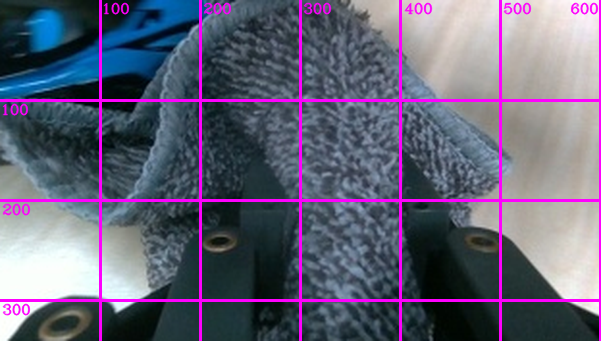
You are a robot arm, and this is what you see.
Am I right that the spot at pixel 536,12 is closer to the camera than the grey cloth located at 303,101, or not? no
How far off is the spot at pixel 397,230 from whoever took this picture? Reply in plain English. Roughly 66 millimetres.
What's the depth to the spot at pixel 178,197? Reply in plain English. Roughly 80 millimetres from the viewpoint.
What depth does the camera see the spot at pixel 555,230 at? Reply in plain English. Roughly 137 millimetres from the viewpoint.
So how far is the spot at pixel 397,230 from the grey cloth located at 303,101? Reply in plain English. Close to 27 millimetres.
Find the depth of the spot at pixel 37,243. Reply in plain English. 99 millimetres or so.
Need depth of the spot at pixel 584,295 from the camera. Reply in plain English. 129 millimetres, roughly.
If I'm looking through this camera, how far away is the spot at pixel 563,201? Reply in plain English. 143 millimetres.
